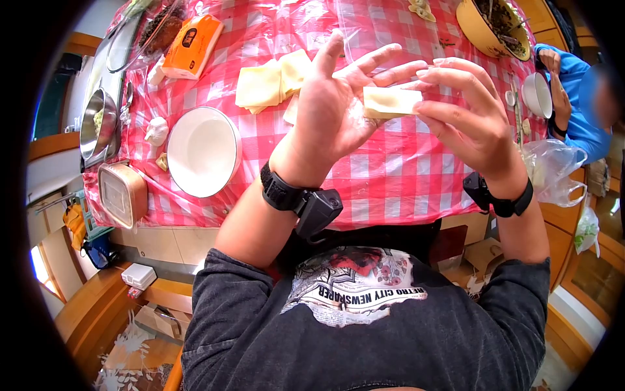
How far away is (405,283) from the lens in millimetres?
298

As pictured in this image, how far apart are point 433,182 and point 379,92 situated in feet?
0.72

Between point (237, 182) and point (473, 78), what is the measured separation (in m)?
0.35

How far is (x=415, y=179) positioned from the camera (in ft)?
1.09

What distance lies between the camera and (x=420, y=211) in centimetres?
35.1

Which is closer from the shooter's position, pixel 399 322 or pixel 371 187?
pixel 399 322

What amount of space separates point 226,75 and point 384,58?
0.836 ft

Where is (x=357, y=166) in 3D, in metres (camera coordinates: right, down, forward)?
(0.040, -0.045, 0.320)

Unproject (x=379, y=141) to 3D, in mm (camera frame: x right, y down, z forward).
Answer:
(76, -87, 311)

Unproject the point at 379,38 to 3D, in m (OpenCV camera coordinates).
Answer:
(0.079, -0.262, 0.256)

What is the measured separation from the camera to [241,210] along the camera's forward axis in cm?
24.8

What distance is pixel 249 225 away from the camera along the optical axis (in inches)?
9.61

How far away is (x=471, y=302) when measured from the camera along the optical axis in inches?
8.04

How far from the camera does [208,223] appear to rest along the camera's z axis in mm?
320

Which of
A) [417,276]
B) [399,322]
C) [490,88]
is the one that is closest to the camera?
[490,88]

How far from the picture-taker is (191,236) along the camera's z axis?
1062 mm

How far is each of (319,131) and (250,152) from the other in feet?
0.53

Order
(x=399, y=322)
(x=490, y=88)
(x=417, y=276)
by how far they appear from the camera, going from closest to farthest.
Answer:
(x=490, y=88), (x=399, y=322), (x=417, y=276)

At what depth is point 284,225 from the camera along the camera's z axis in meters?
0.26

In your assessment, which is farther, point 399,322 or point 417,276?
point 417,276

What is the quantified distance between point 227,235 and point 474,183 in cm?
37.4

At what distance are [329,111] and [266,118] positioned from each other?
15.7 centimetres
